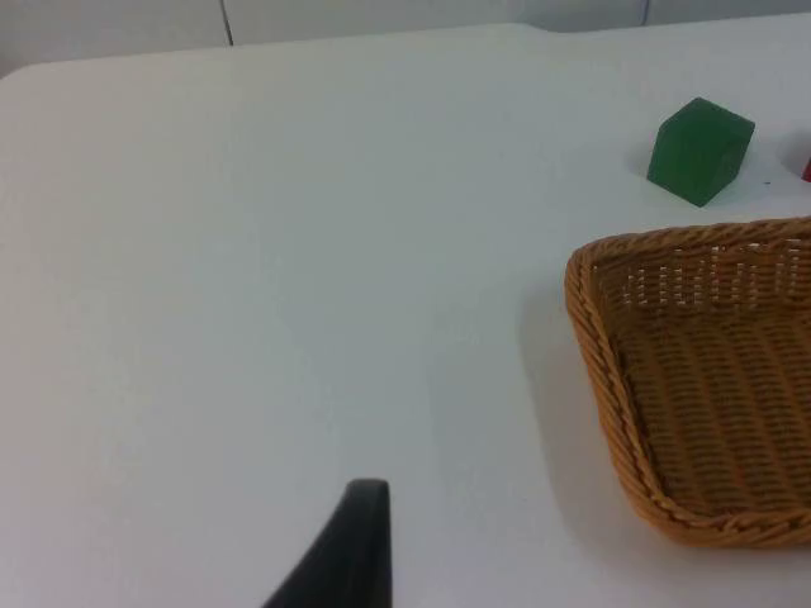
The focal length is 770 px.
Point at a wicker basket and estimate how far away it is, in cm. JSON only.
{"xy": [691, 317], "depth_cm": 48.7}
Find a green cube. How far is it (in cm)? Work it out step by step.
Position in the image: (702, 142)
Endpoints: (658, 131), (738, 170)
Span in pixels = sqrt((738 - 658)^2 + (170 - 131)^2) = 89 px
True span ≈ 6.9 cm
Depth = focal length * true span / span in pixels = 770 * 6.9 / 89 = 59.7 cm
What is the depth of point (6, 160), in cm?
63.8
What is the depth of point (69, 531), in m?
0.42
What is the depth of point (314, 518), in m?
0.42
